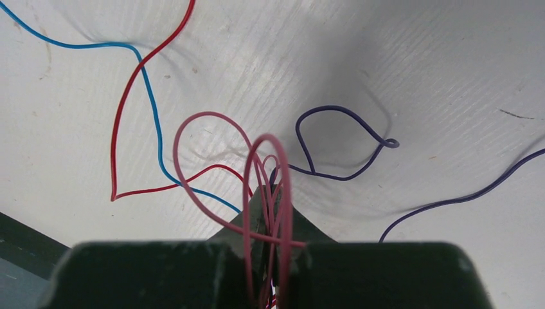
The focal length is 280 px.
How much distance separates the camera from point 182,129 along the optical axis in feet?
0.527

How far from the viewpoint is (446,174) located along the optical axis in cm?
14.0

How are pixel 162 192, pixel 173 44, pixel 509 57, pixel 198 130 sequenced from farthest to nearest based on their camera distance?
1. pixel 162 192
2. pixel 198 130
3. pixel 173 44
4. pixel 509 57

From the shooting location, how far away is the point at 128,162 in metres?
0.192

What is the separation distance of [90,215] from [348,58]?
0.830 ft

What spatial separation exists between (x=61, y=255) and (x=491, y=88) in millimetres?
411

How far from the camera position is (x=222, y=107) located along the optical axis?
148mm

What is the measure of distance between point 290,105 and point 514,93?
0.094 meters

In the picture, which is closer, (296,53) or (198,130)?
(296,53)

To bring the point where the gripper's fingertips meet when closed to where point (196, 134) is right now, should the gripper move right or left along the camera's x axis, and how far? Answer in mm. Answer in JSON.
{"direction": "left", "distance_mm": 43}

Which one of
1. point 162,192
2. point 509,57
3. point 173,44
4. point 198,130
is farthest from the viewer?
point 162,192

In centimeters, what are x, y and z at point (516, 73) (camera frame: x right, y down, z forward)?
(9.7, -3.2, 10.7)

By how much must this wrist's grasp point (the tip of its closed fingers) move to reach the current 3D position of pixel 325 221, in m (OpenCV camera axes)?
(0.037, 0.026, 0.032)

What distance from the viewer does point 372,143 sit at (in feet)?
0.458

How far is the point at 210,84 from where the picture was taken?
0.463 ft

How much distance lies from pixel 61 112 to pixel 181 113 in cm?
8.8

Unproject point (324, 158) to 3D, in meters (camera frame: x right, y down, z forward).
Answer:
(0.029, 0.002, 0.152)

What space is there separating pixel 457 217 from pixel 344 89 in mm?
102

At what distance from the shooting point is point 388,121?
13.1 centimetres

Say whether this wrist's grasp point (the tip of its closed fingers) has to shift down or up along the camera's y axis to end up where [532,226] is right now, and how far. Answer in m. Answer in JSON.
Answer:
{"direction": "down", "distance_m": 0.021}

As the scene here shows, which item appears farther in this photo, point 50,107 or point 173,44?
point 50,107

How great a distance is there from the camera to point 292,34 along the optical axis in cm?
11.8

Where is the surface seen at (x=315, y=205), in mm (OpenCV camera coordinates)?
(28, 32, 175)

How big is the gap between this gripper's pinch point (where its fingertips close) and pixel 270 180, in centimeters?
1.0

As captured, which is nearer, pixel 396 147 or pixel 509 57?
pixel 509 57

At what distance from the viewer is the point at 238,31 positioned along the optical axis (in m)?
0.123

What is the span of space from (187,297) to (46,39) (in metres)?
0.181
